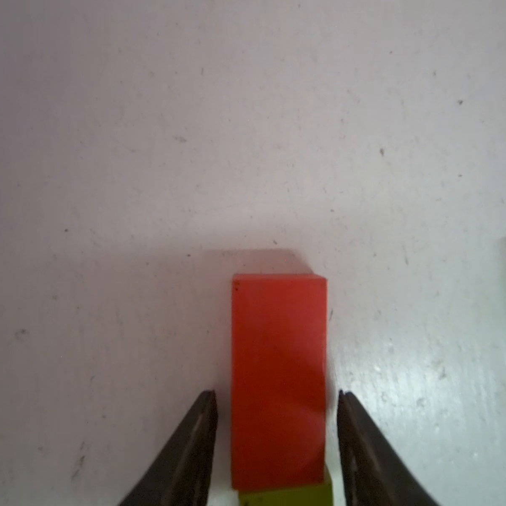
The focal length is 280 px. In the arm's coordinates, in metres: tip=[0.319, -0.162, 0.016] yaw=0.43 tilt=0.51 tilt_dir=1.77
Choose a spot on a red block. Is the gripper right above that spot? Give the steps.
Red block: pixel (278, 350)
Going straight down, the gripper lands at: (274, 408)
Gap right in the picture ≈ 0.000 m
Gap up in the picture ≈ 0.021 m
Picture right, in the arm's axes = (cos(yaw), sin(yaw)) = (cos(0.43), sin(0.43)) = (0.909, 0.417)
Picture up, in the arm's axes = (-sin(yaw), cos(yaw)) = (-0.417, 0.909)
Move = gap right * picture right + gap up * picture up = 0.000 * (0.909, 0.417) + 0.021 * (-0.417, 0.909) = (-0.009, 0.019) m
Target = tip + move = (0.319, -0.162) + (-0.009, 0.019) = (0.310, -0.143) m
Length of the move = sqrt((-0.009)^2 + 0.019^2) = 0.021 m
Lined up (within 0.02 m)? 0.021 >= 0.02, so no
